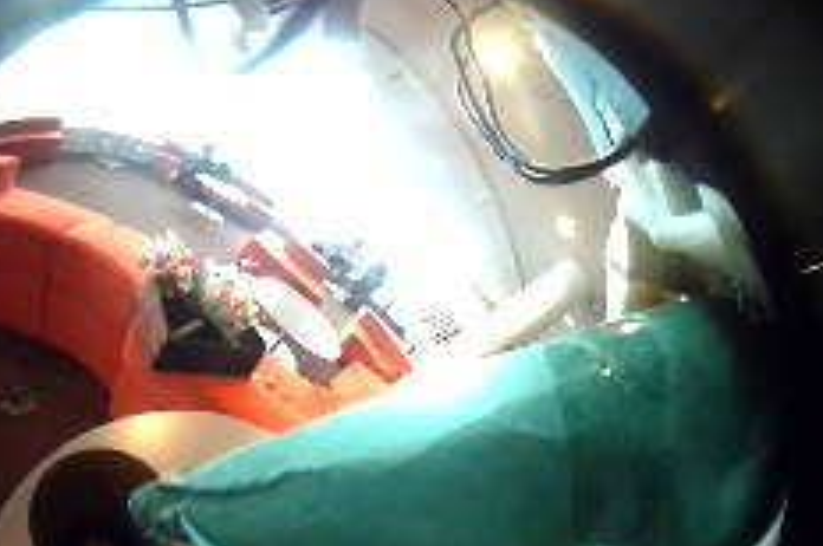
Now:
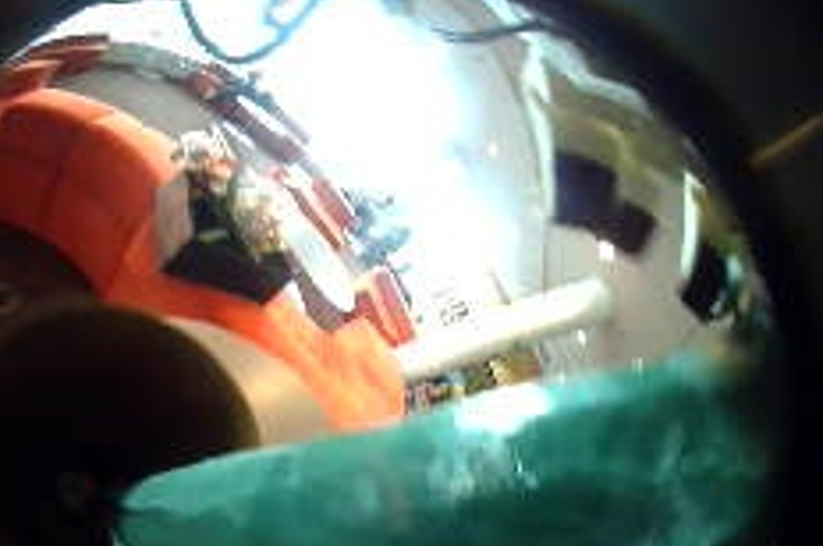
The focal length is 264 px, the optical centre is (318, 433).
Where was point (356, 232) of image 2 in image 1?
[335, 280]
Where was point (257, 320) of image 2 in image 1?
[244, 395]
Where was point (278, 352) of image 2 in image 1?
[267, 421]
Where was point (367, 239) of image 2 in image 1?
[347, 283]
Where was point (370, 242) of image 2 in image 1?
[351, 285]
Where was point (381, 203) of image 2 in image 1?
[351, 248]
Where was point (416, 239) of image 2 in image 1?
[393, 273]
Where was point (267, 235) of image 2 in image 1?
[237, 316]
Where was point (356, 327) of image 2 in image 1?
[350, 374]
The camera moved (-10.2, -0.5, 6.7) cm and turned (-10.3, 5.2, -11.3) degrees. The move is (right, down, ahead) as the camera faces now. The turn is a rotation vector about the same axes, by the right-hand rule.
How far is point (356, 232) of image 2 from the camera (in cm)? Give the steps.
Same point in image 1: (335, 280)
Lens distortion: too large to triangulate
Depth ≈ 420.2 cm
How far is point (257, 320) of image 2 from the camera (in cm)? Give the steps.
Same point in image 1: (244, 395)
Lens distortion: small
Without the rotation = (244, 395) rotated by (10.3, -5.2, 11.3) degrees = (228, 325)
Shift in x = 228 - 257 = -29 px
Pixels from centre = 228 - 318 = -90 px
Depth = (focal length · move right - pixels from centre · move ahead) / shift = (264 · (-10.2) - (-90) · 6.7) / (-29) = (-2692.8 - (-603)) / (-29) = -2089.8 / (-29) = 72.1 cm
